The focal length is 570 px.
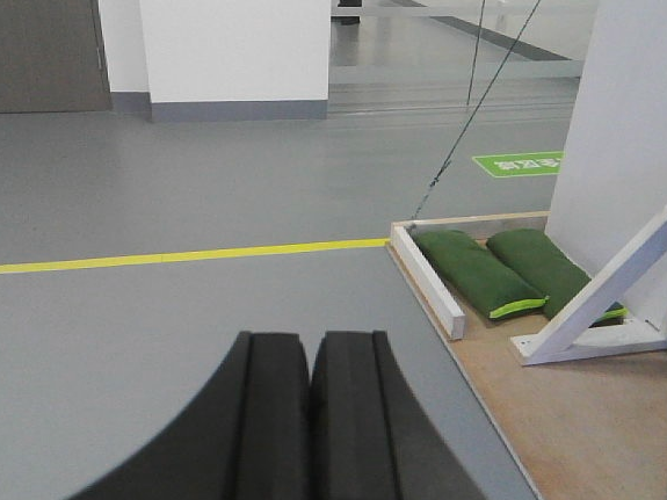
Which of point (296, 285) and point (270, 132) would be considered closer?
point (296, 285)

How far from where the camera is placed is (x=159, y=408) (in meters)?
1.287

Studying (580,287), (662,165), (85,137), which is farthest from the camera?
(85,137)

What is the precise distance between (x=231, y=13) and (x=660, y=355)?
2.382 metres

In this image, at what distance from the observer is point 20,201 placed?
85.73 inches

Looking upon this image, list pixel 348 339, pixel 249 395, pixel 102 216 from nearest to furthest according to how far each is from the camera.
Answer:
pixel 249 395 → pixel 348 339 → pixel 102 216

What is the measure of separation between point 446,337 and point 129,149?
6.088 feet

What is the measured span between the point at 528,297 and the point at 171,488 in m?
1.591

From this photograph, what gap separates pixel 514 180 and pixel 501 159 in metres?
0.234

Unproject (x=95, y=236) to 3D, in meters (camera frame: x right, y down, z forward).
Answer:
(-0.818, -0.048, 1.951)

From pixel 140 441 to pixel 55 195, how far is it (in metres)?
1.378

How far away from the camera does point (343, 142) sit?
2.823 meters

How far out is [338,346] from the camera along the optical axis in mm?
131

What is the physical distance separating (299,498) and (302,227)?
1958 mm

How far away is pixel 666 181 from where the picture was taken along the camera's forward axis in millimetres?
1429

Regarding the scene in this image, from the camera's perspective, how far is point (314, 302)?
1.650 meters

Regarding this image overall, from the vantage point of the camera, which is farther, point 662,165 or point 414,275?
point 414,275

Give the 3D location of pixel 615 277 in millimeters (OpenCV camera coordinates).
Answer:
(641, 63, 1341)

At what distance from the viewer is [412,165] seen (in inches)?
101.60

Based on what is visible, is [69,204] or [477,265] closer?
[477,265]

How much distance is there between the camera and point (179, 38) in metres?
2.838

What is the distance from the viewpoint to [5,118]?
9.974 ft

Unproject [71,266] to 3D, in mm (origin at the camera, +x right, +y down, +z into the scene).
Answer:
(-823, 51, 1783)
